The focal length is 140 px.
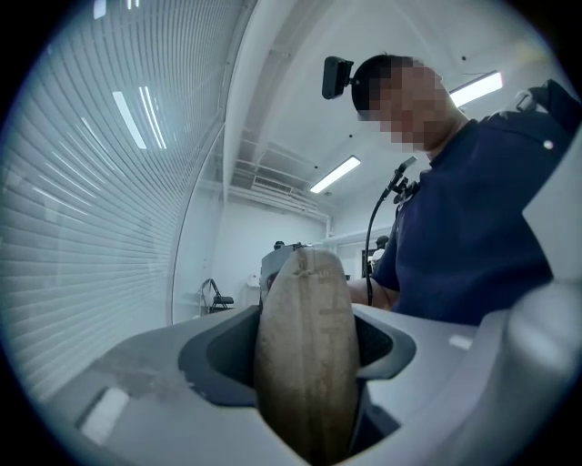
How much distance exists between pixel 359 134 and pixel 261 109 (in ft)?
5.76

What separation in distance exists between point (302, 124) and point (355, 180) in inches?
76.52

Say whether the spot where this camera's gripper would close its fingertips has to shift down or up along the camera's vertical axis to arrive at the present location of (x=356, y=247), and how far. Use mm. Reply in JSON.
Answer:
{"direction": "down", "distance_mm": 262}

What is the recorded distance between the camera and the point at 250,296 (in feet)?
10.20

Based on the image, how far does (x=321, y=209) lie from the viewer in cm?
411.2

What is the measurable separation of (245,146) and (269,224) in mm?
1984

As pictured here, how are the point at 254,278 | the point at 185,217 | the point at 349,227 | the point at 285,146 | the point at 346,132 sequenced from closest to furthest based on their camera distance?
the point at 185,217 → the point at 346,132 → the point at 285,146 → the point at 254,278 → the point at 349,227

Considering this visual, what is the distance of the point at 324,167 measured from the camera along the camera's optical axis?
116.84 inches

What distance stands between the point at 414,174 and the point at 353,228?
1.99m

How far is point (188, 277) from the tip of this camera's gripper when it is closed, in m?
1.42

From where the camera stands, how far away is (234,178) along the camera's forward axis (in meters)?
3.10

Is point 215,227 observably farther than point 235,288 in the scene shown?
No

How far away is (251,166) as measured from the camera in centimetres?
300.4

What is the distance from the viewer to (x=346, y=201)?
151.43 inches

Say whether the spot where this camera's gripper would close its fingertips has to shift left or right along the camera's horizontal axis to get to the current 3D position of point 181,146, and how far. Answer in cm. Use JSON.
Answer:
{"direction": "left", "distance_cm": 58.4}

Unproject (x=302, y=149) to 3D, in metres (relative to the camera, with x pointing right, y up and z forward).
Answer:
(0.170, 1.788, 2.563)

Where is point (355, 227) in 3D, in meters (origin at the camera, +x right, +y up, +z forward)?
(1.650, 0.240, 3.530)

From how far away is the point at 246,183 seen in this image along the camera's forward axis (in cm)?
323.1

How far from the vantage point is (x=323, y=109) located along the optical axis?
5.503ft

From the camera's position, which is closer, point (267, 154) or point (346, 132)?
point (346, 132)

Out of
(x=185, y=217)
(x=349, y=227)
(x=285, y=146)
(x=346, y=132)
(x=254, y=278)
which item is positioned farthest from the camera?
(x=349, y=227)

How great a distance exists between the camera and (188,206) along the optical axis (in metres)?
0.82

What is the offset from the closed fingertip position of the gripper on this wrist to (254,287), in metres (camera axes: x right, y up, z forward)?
(-0.990, -1.207, 3.073)

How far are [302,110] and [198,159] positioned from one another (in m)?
1.91

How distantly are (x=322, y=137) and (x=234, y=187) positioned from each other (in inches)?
84.81

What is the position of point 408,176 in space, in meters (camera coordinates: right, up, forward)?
(2.465, 1.291, 2.305)
